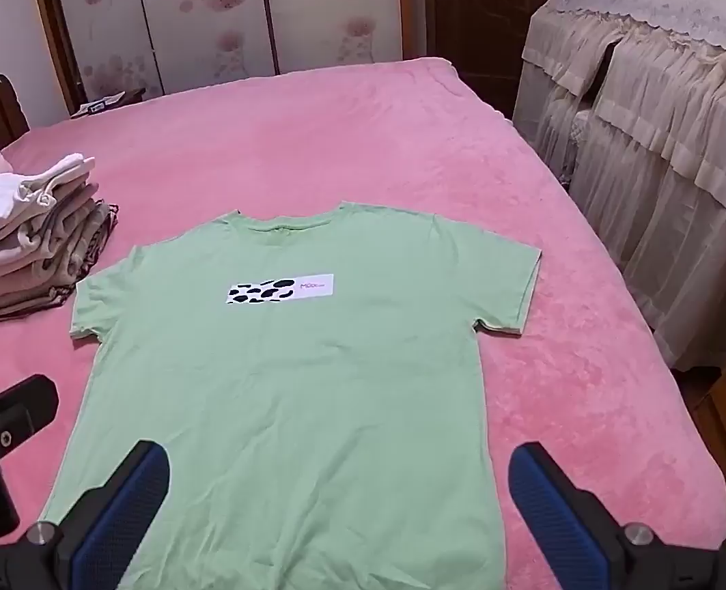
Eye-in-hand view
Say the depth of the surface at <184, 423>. 393 millimetres
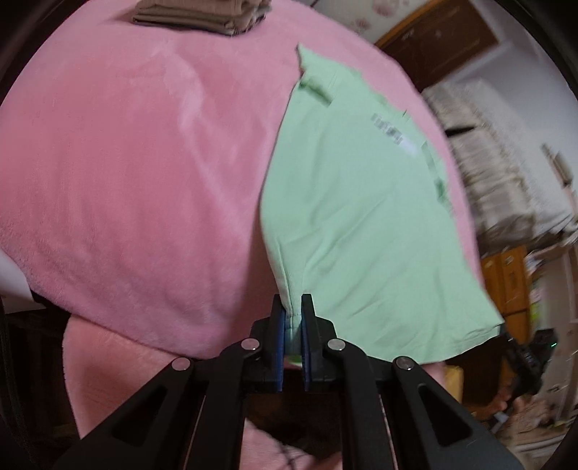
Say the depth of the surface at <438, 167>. 475 millimetres
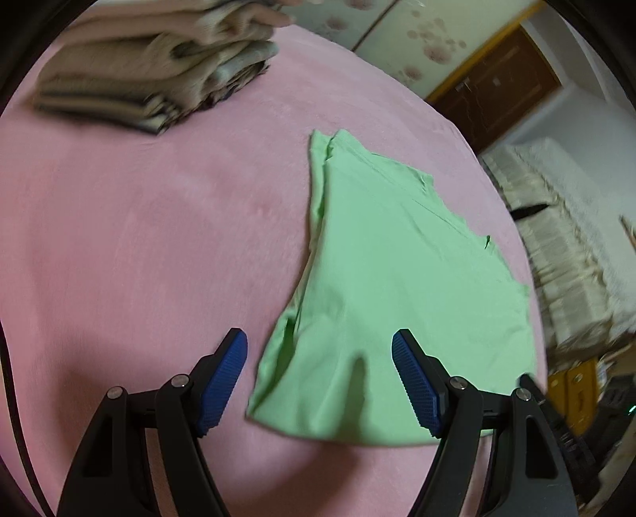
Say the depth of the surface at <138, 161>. 128 millimetres
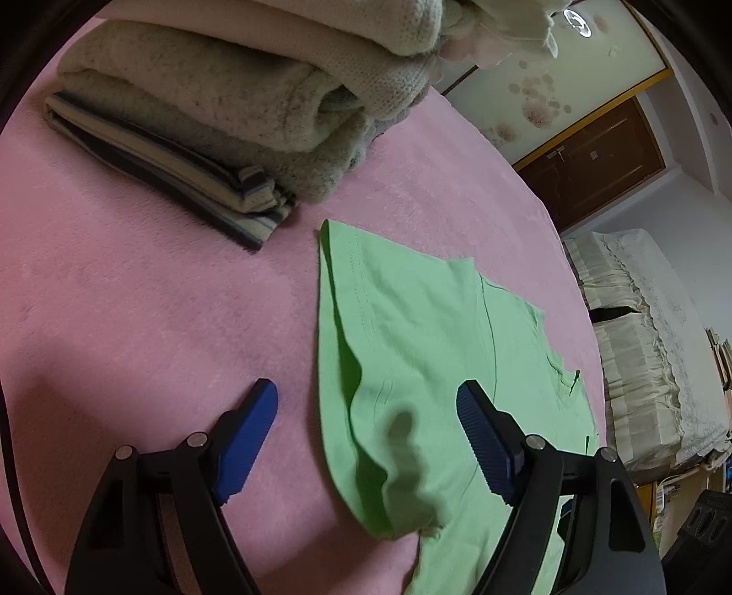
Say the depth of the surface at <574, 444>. 273 millimetres
